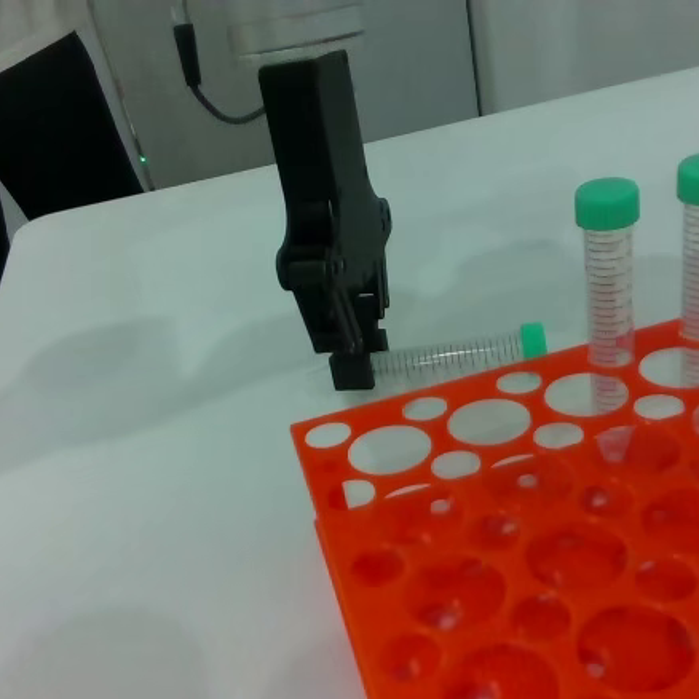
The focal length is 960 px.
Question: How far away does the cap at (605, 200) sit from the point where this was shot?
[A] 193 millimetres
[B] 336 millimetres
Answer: B

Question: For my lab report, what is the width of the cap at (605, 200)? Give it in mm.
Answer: 22 millimetres.

